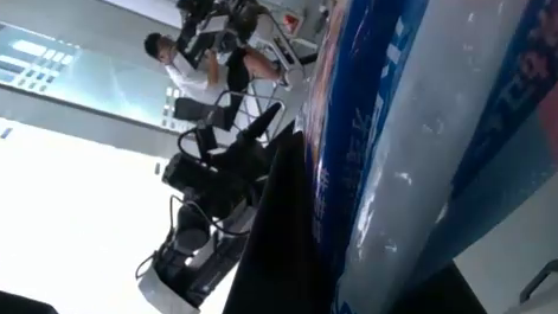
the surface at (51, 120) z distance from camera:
255.5 centimeters
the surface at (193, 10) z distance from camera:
159.2 centimeters
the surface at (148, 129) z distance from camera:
270.5 centimeters
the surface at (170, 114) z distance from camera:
309.2 centimeters
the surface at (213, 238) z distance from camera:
67.8 centimeters
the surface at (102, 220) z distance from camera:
213.9 centimeters
